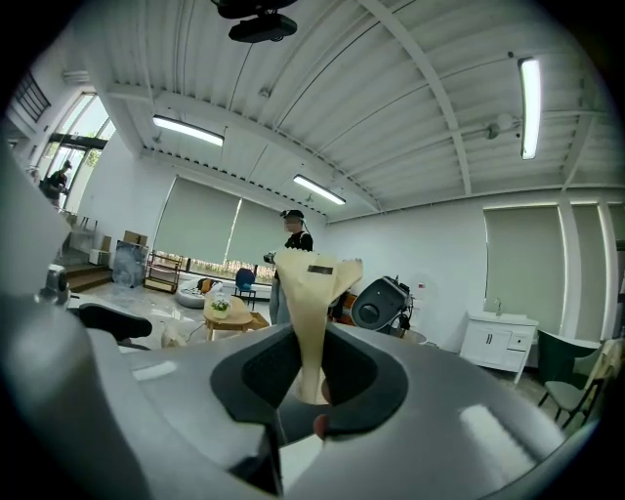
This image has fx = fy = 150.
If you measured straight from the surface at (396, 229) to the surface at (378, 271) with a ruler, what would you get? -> Roughly 100.2cm
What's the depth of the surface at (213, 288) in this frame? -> Roughly 237.1cm
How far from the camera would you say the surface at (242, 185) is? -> Roughly 320.4cm
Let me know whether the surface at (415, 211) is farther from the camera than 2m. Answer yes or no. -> Yes
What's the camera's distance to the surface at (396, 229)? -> Roughly 287.7cm
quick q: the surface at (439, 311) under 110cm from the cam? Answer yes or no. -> No
